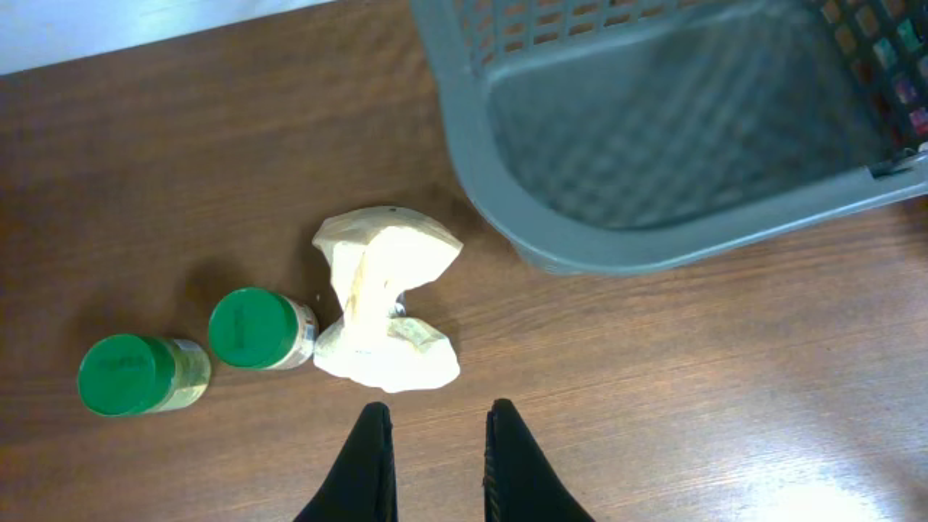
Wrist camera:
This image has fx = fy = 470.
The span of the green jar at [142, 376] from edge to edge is 6.1 cm.
